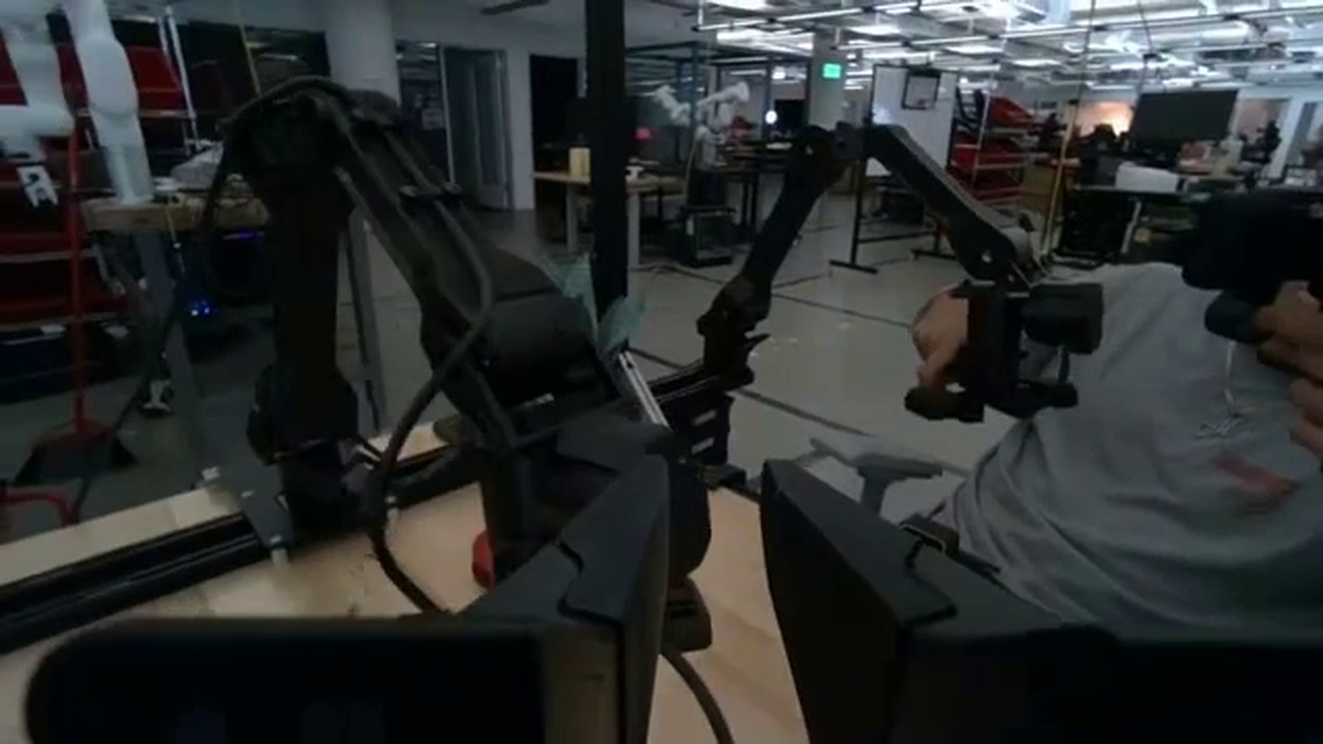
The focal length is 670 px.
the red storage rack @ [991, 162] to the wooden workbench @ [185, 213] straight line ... 4836 mm
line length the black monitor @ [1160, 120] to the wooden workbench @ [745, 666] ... 4875 mm
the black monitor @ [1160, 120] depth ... 3986 mm
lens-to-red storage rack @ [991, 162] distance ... 4790 mm
